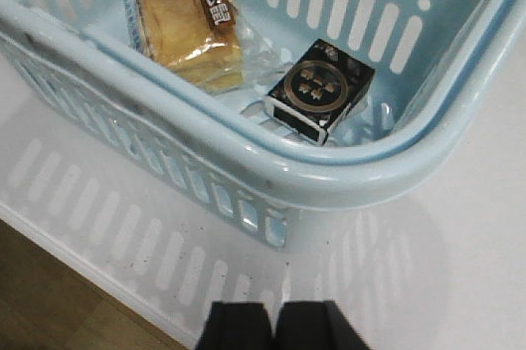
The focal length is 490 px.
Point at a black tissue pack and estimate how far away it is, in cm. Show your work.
Pixel: (319, 89)
Endpoints: (289, 126), (348, 54)
Apparent size = √((348 - 289)² + (126 - 54)²) = 93 px
Real size ≈ 7.4 cm
Depth = focal length · real size / apparent size = 490 · 7.4 / 93 = 39.0 cm
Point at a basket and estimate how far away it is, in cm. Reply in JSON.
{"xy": [347, 174], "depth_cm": 16.3}
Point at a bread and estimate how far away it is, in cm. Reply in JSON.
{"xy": [191, 28], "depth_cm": 35.3}
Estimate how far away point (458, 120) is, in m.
0.177
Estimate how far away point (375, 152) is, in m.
0.168
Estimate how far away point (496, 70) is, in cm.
19.0
